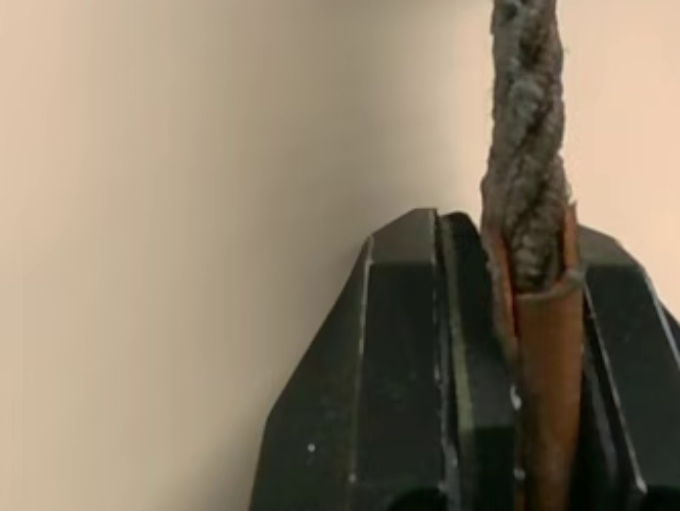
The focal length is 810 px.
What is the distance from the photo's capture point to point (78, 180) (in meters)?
0.089

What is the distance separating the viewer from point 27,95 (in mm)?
90

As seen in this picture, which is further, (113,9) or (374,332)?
(113,9)

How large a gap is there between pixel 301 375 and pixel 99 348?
0.029m

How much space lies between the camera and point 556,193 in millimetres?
62

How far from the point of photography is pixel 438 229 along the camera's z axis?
83mm

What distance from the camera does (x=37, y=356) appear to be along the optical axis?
3.32 inches

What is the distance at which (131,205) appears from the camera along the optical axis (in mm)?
90

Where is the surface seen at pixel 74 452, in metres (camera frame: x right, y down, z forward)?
(-0.026, 0.019, 0.083)

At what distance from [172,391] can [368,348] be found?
3.0 centimetres

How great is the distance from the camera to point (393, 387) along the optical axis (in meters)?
0.062

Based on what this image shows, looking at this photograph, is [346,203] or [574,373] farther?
[346,203]

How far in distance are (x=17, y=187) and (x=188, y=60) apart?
24 mm

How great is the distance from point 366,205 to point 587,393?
0.044m

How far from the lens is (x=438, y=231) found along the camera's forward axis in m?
0.083

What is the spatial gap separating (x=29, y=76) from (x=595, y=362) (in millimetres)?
66

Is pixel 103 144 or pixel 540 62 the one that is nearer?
pixel 540 62

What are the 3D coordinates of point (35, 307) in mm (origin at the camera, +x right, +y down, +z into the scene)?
(-30, 5, 85)

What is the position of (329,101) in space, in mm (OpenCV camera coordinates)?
(-1, -19, 100)

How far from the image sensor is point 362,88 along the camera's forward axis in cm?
10.2
